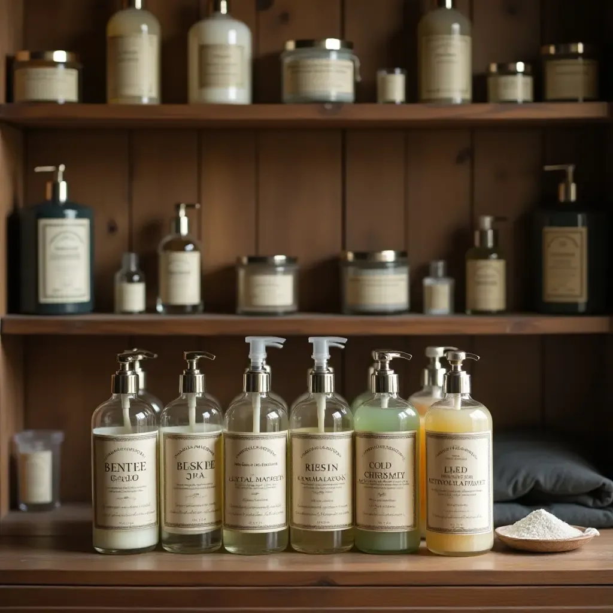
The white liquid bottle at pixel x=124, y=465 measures 0.07 metres across.
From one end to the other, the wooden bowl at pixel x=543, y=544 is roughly 0.10 metres.
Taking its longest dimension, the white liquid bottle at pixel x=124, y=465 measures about 0.21 metres.
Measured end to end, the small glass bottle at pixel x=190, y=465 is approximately 0.22 metres.
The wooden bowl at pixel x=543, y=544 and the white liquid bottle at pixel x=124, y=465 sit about 0.45 metres from each other.
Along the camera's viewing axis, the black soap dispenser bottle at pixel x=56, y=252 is 1.59 metres out.
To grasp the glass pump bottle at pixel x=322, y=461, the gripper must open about 0.06 metres.
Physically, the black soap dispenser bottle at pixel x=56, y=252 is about 0.17 metres in length.
